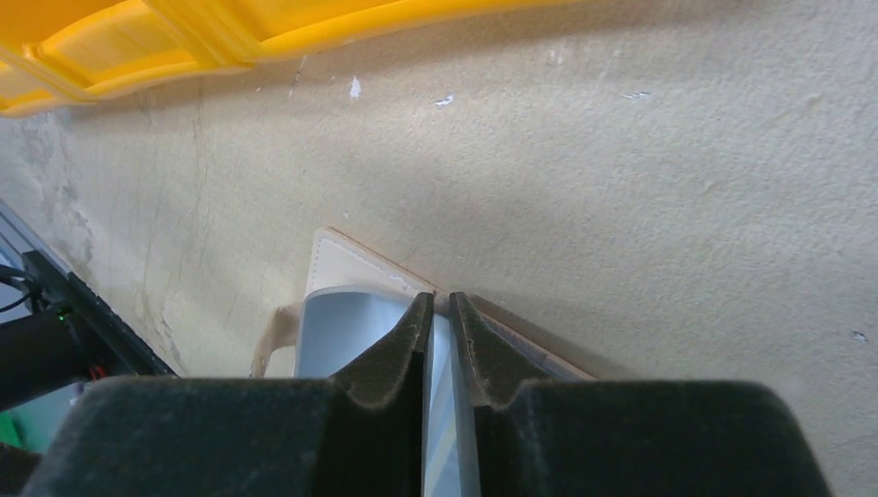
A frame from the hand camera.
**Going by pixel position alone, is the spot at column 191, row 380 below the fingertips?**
yes

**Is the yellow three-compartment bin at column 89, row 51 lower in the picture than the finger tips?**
no

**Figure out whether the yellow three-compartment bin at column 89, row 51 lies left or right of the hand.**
left

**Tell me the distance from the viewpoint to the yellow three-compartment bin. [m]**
0.163 m

